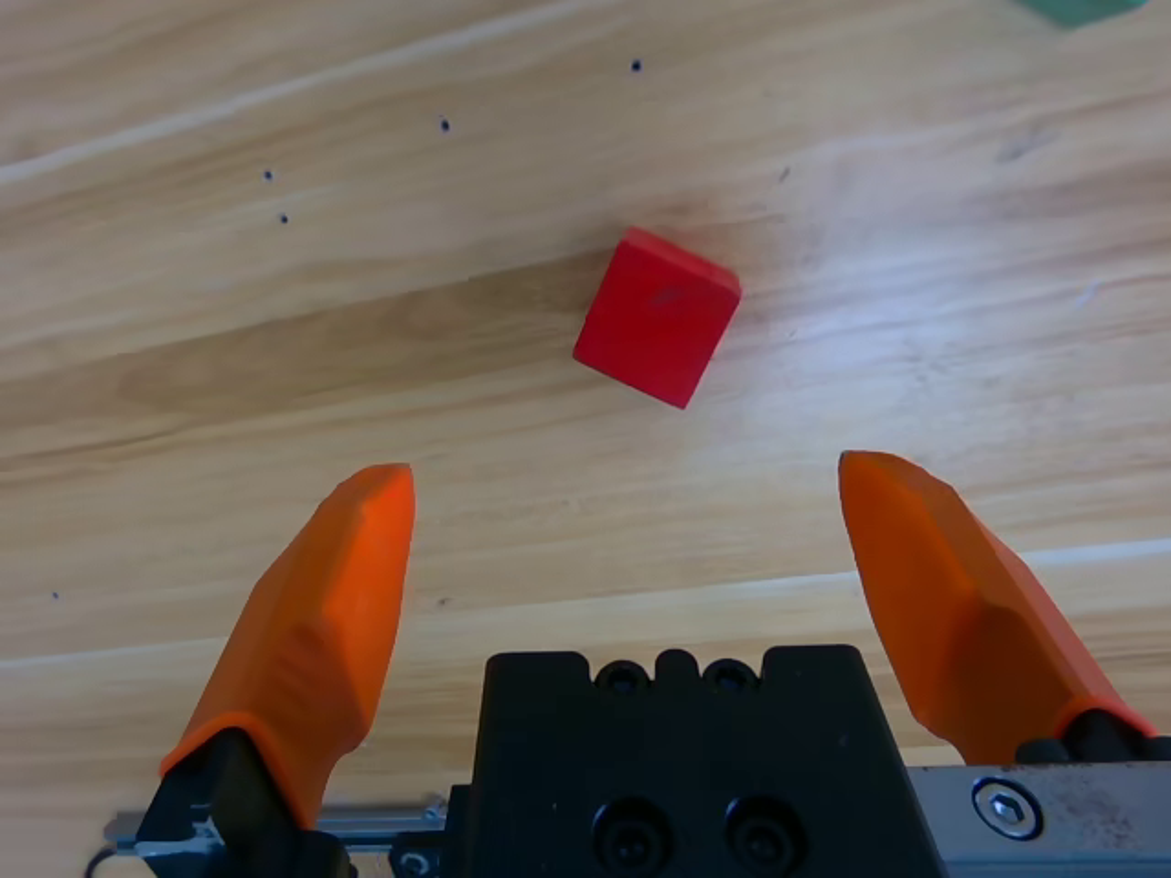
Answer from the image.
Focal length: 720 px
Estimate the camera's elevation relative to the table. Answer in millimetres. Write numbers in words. two hundred fifty-six millimetres
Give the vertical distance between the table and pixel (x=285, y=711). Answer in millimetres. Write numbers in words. one hundred ninety-three millimetres
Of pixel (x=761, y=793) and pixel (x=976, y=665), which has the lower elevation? pixel (x=976, y=665)
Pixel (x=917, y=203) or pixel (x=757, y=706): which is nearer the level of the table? pixel (x=917, y=203)
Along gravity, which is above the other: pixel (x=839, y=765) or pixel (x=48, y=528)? pixel (x=839, y=765)
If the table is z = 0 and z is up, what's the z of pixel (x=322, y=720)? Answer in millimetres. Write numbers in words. one hundred eighty-seven millimetres
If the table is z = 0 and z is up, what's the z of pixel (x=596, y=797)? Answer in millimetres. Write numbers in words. two hundred nine millimetres
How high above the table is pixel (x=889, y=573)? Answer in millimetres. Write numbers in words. one hundred forty-four millimetres
